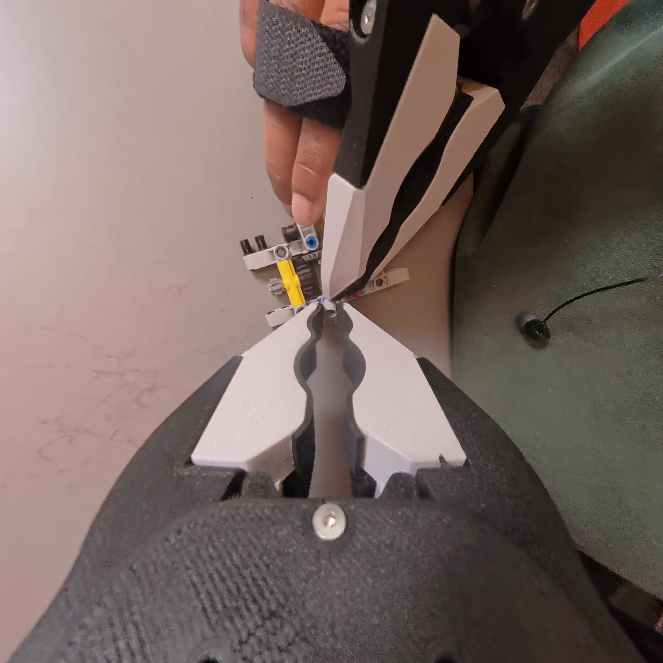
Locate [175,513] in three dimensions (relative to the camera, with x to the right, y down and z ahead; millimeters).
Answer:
(-30, 36, 54)

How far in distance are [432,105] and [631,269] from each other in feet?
0.486

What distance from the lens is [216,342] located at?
0.491 ft

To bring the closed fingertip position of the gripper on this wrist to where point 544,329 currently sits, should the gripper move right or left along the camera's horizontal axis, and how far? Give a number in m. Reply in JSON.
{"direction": "right", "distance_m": 0.133}

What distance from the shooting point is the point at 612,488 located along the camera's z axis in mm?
160

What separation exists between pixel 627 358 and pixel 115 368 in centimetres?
26.5

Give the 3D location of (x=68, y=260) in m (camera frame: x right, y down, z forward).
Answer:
(-0.115, -0.031, 0.122)

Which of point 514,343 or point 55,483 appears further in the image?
point 514,343

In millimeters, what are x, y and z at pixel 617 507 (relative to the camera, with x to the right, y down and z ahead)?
(163, 101, 159)

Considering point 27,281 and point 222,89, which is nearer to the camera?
point 27,281

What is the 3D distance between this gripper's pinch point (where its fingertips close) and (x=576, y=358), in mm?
153

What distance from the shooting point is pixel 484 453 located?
0.066 metres

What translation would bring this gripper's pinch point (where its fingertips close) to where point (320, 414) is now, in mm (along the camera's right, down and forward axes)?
(-7, 68, 27)

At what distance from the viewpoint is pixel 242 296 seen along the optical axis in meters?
0.153

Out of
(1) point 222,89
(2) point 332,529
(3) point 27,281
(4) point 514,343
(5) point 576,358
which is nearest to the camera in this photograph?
(2) point 332,529

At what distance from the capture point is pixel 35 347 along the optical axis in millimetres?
119

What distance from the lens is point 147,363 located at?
5.40 inches

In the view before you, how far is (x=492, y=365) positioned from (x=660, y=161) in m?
0.133

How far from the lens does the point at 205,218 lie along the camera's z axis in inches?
5.62

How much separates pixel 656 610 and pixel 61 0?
7.094 ft

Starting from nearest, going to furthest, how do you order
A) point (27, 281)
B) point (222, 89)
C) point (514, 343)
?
1. point (27, 281)
2. point (222, 89)
3. point (514, 343)

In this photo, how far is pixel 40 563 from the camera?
0.411ft

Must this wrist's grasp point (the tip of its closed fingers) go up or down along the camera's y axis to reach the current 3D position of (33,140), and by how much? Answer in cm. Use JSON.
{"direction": "up", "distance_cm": 6.4}

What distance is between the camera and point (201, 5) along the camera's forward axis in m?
0.134

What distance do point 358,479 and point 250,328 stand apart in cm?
12.8

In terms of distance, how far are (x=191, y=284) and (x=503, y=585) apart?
15.4cm

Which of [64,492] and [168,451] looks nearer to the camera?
[168,451]
